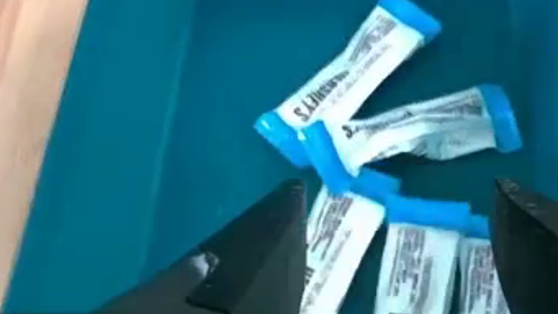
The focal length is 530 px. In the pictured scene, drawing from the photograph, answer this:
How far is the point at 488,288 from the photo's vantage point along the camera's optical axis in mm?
195

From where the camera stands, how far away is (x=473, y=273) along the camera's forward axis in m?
0.200

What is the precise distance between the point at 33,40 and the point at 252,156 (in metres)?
0.148

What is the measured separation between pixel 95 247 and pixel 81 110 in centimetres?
5.4

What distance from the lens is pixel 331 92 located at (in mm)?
235

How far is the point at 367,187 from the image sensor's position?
21.8 cm

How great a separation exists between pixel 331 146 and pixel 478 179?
6.5cm

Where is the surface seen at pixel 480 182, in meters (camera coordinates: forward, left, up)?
(0.218, -0.086, -0.011)

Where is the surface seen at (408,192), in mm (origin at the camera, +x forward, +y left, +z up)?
(224, -56, -15)

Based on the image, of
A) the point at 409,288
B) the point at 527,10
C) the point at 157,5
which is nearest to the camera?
the point at 409,288

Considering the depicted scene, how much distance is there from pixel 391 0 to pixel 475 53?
46mm

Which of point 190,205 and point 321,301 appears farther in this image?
point 190,205

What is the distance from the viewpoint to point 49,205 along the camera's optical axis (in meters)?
0.200

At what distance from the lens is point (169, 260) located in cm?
24.7

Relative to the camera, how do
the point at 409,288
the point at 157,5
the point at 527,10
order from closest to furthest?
the point at 409,288 → the point at 527,10 → the point at 157,5

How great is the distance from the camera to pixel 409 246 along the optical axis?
0.209 metres

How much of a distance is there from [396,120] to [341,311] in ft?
0.266

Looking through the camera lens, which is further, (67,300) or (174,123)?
(174,123)

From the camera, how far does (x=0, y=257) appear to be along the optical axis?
27.3 cm

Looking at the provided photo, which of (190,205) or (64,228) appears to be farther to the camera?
(190,205)

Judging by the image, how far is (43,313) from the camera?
200mm

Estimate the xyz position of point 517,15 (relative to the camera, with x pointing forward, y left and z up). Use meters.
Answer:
(0.235, -0.114, 0.067)

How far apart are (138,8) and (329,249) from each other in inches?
5.33
